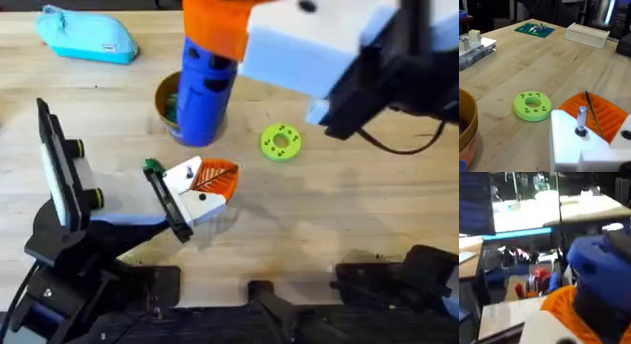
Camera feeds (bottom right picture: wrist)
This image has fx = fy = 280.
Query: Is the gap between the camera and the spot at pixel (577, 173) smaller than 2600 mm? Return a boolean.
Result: False
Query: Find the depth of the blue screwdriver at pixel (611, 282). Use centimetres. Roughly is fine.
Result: 14 cm.
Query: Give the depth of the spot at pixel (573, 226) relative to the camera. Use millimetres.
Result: 2502 mm.
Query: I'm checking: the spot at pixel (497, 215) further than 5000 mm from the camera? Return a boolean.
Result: False
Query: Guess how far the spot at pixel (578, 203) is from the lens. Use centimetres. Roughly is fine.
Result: 292 cm.
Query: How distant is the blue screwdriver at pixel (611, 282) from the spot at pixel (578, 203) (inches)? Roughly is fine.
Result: 113 in.
